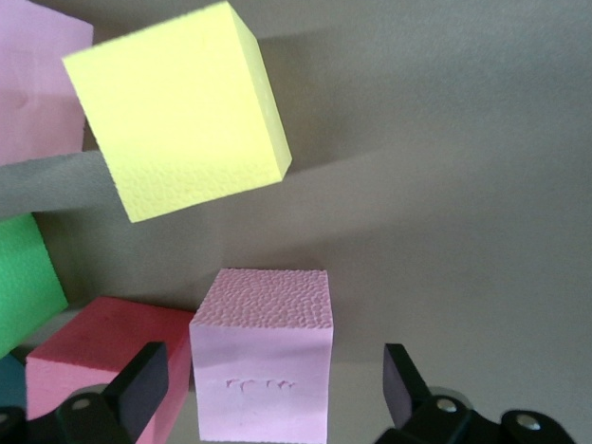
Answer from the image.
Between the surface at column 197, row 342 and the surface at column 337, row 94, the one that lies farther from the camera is the surface at column 337, row 94.
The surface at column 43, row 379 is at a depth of 16.5 centimetres.
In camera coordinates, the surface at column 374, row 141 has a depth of 18.6 centimetres.
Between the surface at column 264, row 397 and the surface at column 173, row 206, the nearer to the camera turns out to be the surface at column 173, row 206.
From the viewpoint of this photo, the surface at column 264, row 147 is 12.8 centimetres away.
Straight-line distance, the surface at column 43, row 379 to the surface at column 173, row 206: 10.8 centimetres.
